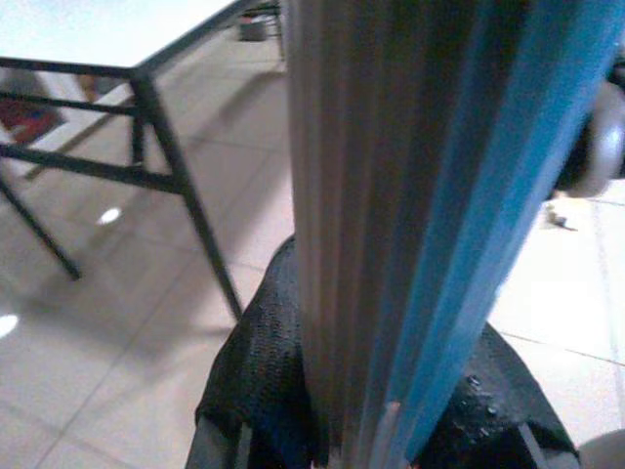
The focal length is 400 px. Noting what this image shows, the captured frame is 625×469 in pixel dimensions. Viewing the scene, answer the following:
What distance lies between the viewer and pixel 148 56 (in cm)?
52.3

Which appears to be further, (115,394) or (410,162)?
(115,394)

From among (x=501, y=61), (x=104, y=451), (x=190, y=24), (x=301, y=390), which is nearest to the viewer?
(x=501, y=61)

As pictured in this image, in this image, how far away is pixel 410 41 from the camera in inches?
1.50

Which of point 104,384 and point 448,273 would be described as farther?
point 104,384

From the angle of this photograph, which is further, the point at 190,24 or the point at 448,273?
the point at 190,24

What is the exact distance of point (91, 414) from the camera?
2.932ft

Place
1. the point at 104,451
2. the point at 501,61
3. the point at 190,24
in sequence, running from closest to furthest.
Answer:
the point at 501,61, the point at 190,24, the point at 104,451

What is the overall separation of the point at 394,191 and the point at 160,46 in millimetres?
603

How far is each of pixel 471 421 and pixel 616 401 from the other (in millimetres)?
1061

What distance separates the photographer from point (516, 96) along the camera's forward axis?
0.04 m

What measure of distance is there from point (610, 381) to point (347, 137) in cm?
110.8

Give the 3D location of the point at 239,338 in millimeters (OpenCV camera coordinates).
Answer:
(-12, 16, 63)

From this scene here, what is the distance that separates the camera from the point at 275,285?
0.07 m

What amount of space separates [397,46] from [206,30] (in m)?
0.68

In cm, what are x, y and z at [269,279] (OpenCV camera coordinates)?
(-0.8, 0.8, 7.3)

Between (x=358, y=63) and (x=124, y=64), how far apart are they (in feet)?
1.86

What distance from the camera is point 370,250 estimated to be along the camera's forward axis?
50 mm

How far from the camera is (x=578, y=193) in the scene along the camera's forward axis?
0.20m

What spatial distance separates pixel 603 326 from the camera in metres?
0.95

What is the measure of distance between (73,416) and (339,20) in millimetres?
1103

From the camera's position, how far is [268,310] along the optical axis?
2.57 inches

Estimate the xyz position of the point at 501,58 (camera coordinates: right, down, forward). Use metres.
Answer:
(0.018, -0.017, 0.038)
